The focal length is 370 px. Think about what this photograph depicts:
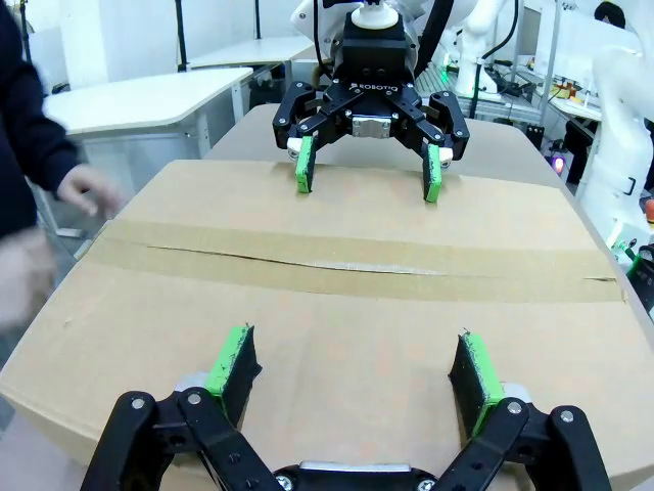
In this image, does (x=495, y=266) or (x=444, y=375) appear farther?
(x=495, y=266)

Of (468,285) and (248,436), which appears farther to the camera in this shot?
(468,285)

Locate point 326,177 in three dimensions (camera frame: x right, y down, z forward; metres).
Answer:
(0.000, -0.056, 0.279)

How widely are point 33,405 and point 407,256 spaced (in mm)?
201

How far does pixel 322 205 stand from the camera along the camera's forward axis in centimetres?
24.2

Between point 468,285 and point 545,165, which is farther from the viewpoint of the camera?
point 545,165

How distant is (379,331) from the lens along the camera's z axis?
0.157 m

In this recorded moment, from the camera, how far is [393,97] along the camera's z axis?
281 millimetres

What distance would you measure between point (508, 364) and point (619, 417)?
0.061 metres

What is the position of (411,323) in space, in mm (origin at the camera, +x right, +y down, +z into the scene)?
(38, 33, 161)

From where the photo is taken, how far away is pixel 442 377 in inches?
5.40

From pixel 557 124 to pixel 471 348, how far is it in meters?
2.005

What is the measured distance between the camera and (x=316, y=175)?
0.281 metres

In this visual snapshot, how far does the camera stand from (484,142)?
0.613 m

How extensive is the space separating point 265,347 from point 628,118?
652 mm

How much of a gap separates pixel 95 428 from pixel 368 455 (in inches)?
4.09

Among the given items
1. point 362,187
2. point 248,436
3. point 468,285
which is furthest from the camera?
point 362,187

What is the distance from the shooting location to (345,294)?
0.579 feet

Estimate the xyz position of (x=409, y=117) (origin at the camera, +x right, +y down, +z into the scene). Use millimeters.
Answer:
(64, -103, 269)

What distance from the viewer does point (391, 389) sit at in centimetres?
13.4

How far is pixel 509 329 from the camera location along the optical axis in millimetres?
155

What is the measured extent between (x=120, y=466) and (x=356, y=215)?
19.1 cm

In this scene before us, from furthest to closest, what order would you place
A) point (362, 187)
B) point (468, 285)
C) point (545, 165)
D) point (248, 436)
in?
point (545, 165)
point (362, 187)
point (468, 285)
point (248, 436)
